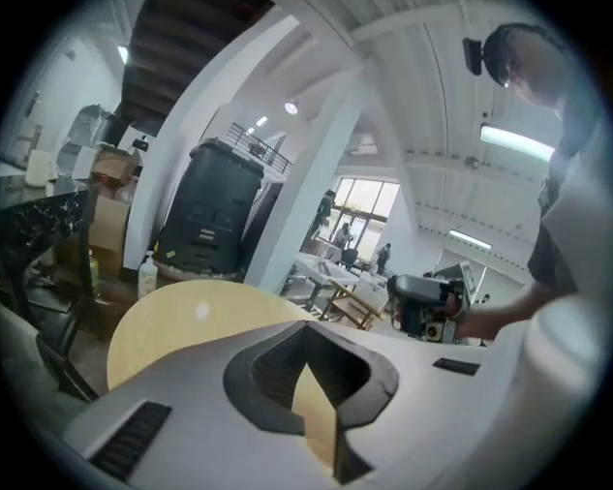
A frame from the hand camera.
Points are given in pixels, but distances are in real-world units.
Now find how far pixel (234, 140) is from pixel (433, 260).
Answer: Approx. 8.39 m.
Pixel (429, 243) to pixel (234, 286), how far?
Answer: Approx. 5.57 m.
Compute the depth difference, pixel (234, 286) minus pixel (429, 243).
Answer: Approx. -3.51 m.
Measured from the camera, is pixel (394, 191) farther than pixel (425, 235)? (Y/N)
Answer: Y.
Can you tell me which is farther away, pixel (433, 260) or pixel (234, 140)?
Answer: Pixel (234, 140).
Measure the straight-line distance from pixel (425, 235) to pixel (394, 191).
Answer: Approx. 2.23 m.
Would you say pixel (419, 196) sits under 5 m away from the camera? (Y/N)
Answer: Y.
